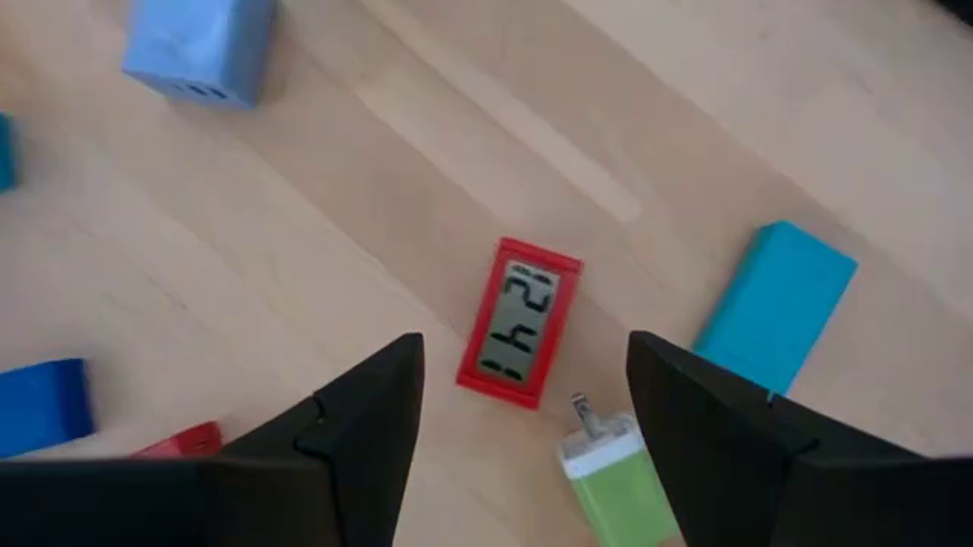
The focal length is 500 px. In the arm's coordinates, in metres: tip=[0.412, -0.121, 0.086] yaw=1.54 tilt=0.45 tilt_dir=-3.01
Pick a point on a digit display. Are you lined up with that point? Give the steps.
Digit display: at (520, 322)
Spot straight below the gripper: (529, 337)
Offset right in the picture: about -0.003 m
Offset up in the picture: about 0.006 m
Picture right, in the arm's axes = (cos(yaw), sin(yaw)) = (cos(1.54), sin(1.54)) = (0.031, 1.000)
Picture up, in the arm's axes = (-sin(yaw), cos(yaw)) = (-1.000, 0.031)
Move = offset right * picture right + offset up * picture up = -0.003 * (0.031, 1.000) + 0.006 * (-1.000, 0.031) = (-0.006, -0.003) m
Target = tip + move = (0.412, -0.121) + (-0.006, -0.003) = (0.406, -0.124) m
Length of the move = sqrt((-0.006)^2 + (-0.003)^2) = 0.007 m
Lined up (within 0.02 m)? 0.007 < 0.02, so yes
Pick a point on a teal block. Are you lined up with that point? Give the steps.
Teal block: at (776, 304)
Spot straight below the gripper: (529, 337)
Offset right in the picture: about 0.095 m
Offset up in the picture: about 0.013 m
Picture right, in the arm's axes = (cos(yaw), sin(yaw)) = (cos(1.54), sin(1.54)) = (0.031, 1.000)
Picture up, in the arm's axes = (-sin(yaw), cos(yaw)) = (-1.000, 0.031)
Move = offset right * picture right + offset up * picture up = 0.095 * (0.031, 1.000) + 0.013 * (-1.000, 0.031) = (-0.010, 0.095) m
Target = tip + move = (0.412, -0.121) + (-0.010, 0.095) = (0.402, -0.026) m
Length of the move = sqrt((-0.010)^2 + 0.095^2) = 0.096 m
Lined up (within 0.02 m)? 0.096 >= 0.02, so no
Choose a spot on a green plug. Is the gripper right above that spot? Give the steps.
Green plug: at (616, 471)
Spot straight below the gripper: (529, 337)
Offset right in the picture: about 0.030 m
Offset up in the picture: about -0.046 m
Picture right, in the arm's axes = (cos(yaw), sin(yaw)) = (cos(1.54), sin(1.54)) = (0.031, 1.000)
Picture up, in the arm's axes = (-sin(yaw), cos(yaw)) = (-1.000, 0.031)
Move = offset right * picture right + offset up * picture up = 0.030 * (0.031, 1.000) + (-0.046) * (-1.000, 0.031) = (0.047, 0.029) m
Target = tip + move = (0.412, -0.121) + (0.047, 0.029) = (0.459, -0.092) m
Length of the move = sqrt(0.047^2 + 0.029^2) = 0.055 m
Lined up (within 0.02 m)? 0.055 >= 0.02, so no
